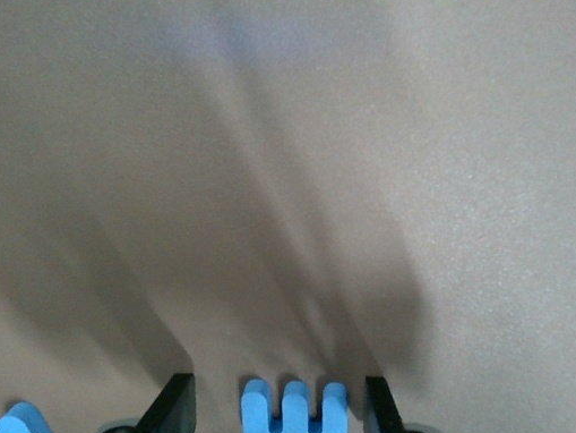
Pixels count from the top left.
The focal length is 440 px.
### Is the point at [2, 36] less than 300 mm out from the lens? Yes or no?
Yes.

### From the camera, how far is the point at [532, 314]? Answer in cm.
13.4 cm.

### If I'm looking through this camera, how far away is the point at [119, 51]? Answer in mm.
132 mm.

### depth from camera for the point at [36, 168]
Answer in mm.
144 mm.

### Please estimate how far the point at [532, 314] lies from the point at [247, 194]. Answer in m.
0.098 m.

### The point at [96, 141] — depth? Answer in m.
0.139 m.

